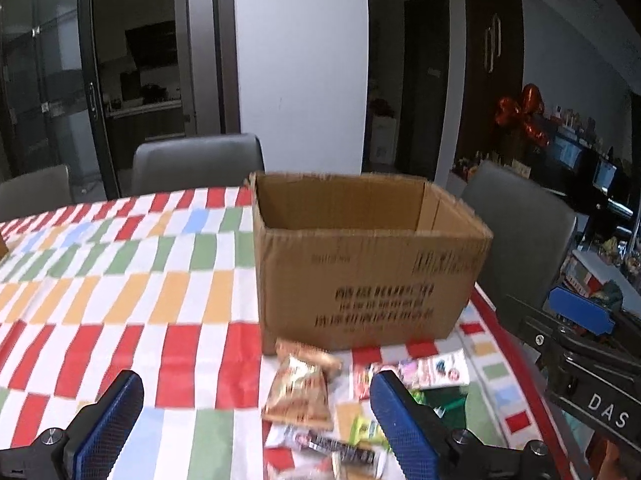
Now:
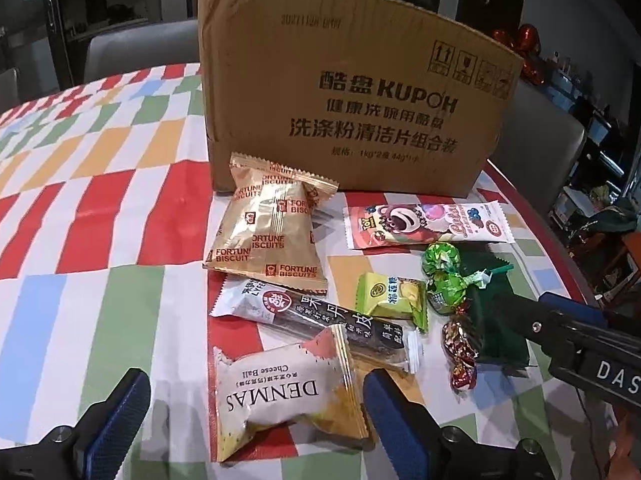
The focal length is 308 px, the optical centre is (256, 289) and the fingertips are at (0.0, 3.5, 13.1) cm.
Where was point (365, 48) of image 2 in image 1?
[367, 270]
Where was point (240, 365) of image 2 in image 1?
[283, 475]
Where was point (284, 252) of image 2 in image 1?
[308, 410]
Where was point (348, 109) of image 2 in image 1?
[354, 307]
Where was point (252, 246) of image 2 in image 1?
[290, 406]
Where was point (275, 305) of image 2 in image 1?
[302, 442]
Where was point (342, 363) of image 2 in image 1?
[335, 475]
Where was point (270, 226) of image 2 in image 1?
[300, 396]
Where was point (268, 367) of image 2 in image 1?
[297, 476]
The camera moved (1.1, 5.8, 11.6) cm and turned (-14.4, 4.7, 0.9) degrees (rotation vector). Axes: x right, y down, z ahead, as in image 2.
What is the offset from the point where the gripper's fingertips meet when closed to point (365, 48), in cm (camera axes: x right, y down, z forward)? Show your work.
Match in image 1: (367, 270)
Lens distortion: too large to triangulate
Depth by eye ≈ 12.6 cm
Right of the camera ≈ 6.2 cm
Down from the camera ≈ -13.7 cm
Offset = (right, down, depth) − fingertips = (6.2, -13.7, 12.6) − (0.0, 3.5, 13.1) = (6.2, -17.2, -0.5) cm
Would closing now pinch that exact spot? no
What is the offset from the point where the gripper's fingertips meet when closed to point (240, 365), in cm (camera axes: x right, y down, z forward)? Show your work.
Match in image 1: (283, 475)
Lens distortion: too large to triangulate
Depth by eye ≈ 11.5 cm
Right of the camera = (x − centre x) × depth / focal length = (240 − 256) × 11.5 / 308 = -0.6 cm
Down from the camera = (y − centre y) × depth / focal length = (365 − 289) × 11.5 / 308 = 2.8 cm
Offset = (right, down, depth) − fingertips = (-0.6, 2.8, 11.5) − (0.0, 3.5, 13.1) = (-0.6, -0.7, -1.6) cm
Would closing now pinch that exact spot? yes
